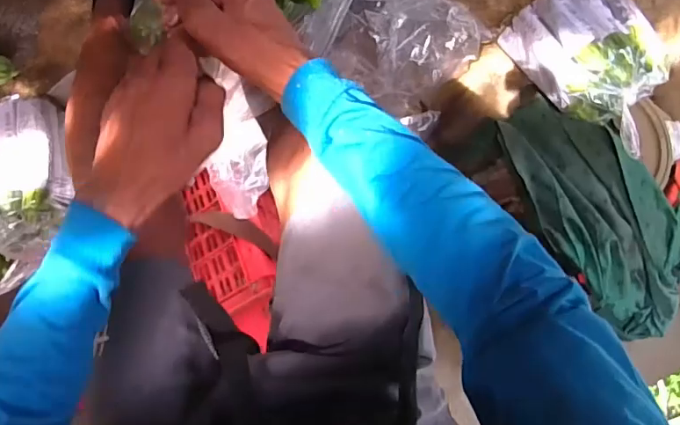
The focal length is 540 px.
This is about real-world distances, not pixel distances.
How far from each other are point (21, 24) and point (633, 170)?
1226 mm

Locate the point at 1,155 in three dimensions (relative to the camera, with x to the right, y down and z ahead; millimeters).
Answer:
(-553, -88, 759)

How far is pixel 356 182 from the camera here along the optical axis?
0.366 m

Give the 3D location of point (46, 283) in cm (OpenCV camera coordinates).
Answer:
(-19.5, 5.1, 32.3)

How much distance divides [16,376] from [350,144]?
0.270m

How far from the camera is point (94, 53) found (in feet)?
1.748

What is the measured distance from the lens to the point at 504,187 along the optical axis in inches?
49.66

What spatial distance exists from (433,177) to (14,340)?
0.979 feet

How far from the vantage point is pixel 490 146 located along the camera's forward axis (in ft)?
4.229

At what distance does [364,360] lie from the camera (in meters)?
0.441

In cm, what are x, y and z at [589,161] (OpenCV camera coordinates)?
(57.3, -10.0, 112.7)

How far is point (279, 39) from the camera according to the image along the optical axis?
361 mm

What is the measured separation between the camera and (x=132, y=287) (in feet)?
1.402

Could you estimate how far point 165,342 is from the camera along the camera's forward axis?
1.409 ft

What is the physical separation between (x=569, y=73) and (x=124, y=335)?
833mm

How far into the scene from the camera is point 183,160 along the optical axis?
14.07 inches
